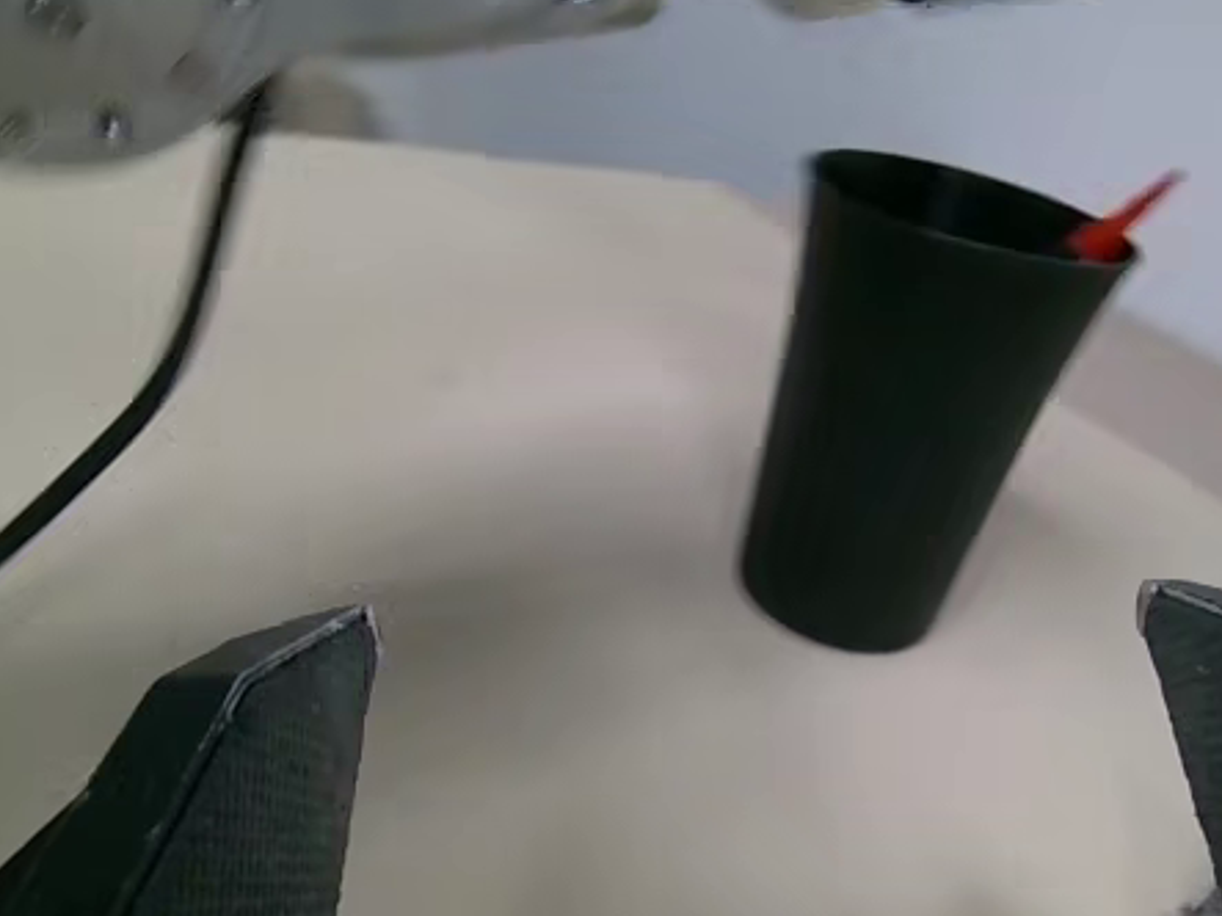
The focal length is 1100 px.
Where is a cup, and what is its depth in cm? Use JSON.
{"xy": [908, 412], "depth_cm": 25.2}
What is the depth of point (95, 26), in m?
0.122
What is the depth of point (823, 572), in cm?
28.2
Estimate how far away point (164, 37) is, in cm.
12.7
